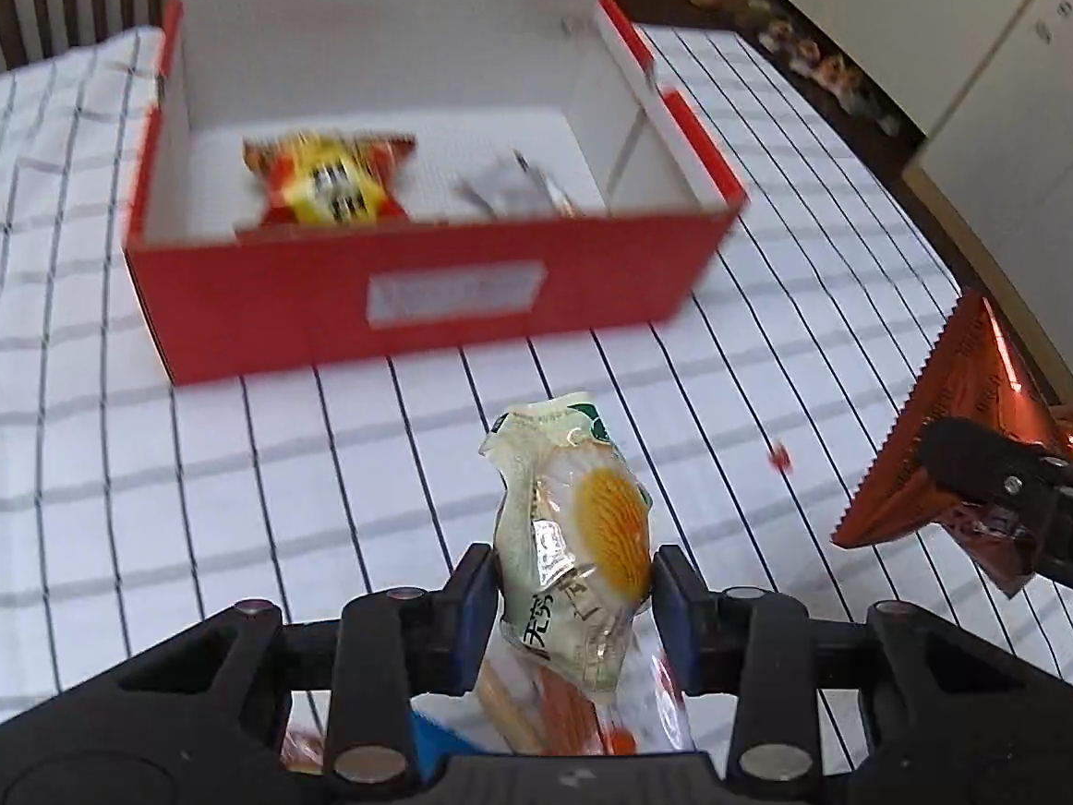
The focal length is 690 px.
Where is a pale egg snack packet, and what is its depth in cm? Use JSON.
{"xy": [573, 511], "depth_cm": 13.5}
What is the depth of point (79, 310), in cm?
30.1
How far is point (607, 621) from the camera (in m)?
0.13
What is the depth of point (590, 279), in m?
0.33
